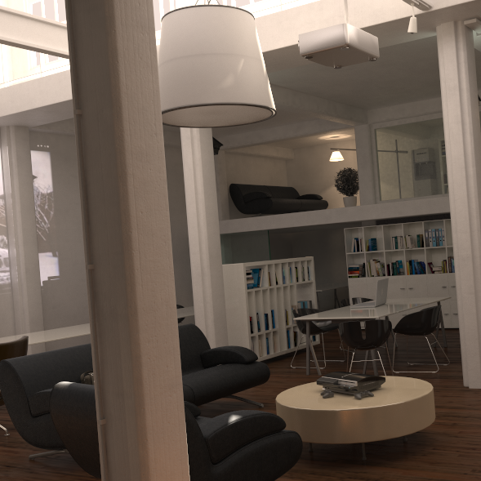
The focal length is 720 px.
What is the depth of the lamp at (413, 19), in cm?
890.0
